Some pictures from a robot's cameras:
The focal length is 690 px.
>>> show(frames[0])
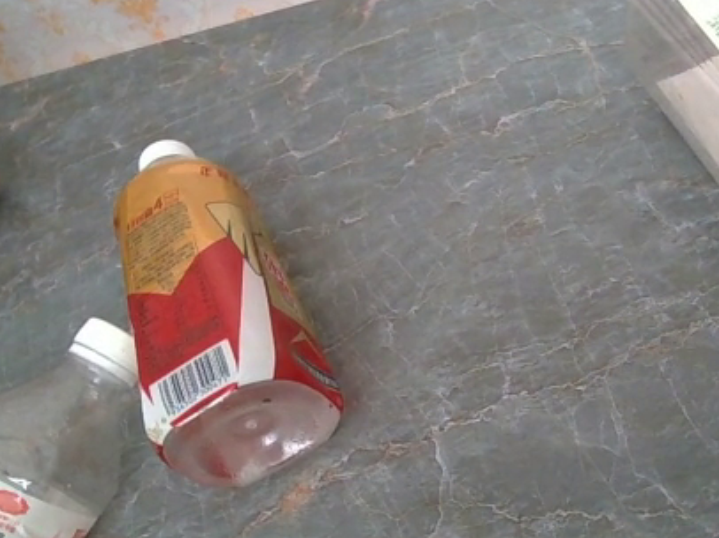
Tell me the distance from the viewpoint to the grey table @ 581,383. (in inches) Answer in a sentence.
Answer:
The grey table @ 581,383 sits 10.2 inches from the camera.
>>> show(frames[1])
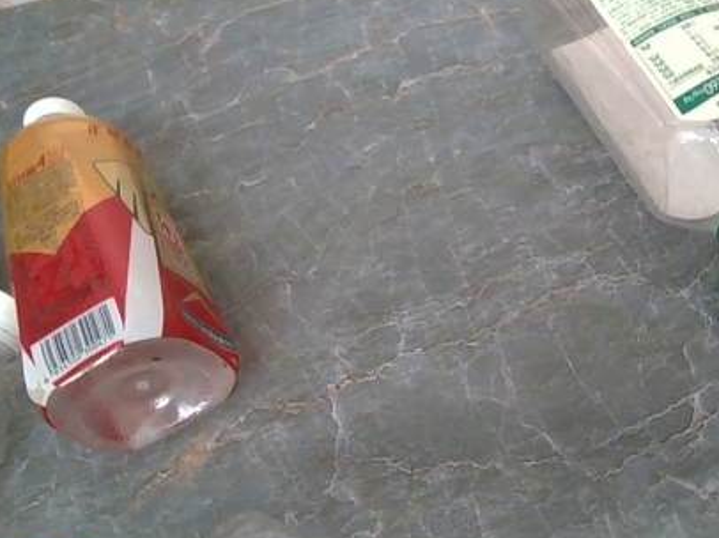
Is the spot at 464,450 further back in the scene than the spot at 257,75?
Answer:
No.
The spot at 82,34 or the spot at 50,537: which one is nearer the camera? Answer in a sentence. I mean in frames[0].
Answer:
Depth-wise, of the spot at 82,34 and the spot at 50,537, the nearer is the spot at 50,537.
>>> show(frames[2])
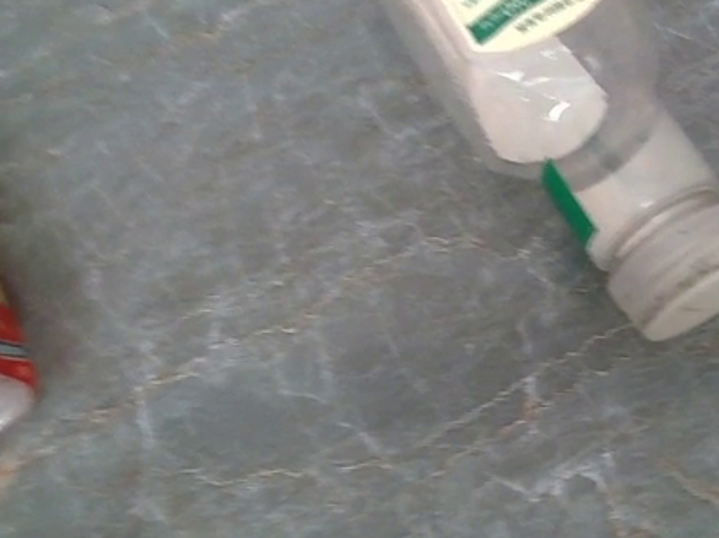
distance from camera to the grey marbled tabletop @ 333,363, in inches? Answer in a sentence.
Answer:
The picture puts the grey marbled tabletop @ 333,363 at a depth of 9.2 inches.
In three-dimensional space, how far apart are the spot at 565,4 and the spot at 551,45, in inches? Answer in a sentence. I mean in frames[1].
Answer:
The spot at 565,4 and the spot at 551,45 sit about 0.9 inches from each other.
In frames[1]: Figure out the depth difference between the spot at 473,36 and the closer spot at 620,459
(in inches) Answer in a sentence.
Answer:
Depth-wise, the spot at 473,36 exceeds the spot at 620,459 by 5.5 inches.
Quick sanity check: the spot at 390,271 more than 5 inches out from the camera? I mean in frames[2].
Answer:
Yes.
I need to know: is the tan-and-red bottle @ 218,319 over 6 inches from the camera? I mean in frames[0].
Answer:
Yes.
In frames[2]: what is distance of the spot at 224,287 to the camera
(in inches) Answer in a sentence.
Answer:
The range from the camera to the spot at 224,287 is 10.3 inches.
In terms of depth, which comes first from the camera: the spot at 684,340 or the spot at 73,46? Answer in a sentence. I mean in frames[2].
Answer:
Looking at the spot at 684,340 and the spot at 73,46, what sits nearer the lens is the spot at 684,340.
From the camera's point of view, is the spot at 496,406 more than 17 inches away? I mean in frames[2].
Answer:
No.
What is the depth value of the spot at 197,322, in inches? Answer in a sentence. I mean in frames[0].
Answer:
The depth at the spot at 197,322 is 10.4 inches.
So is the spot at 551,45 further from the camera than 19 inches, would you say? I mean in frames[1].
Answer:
No.
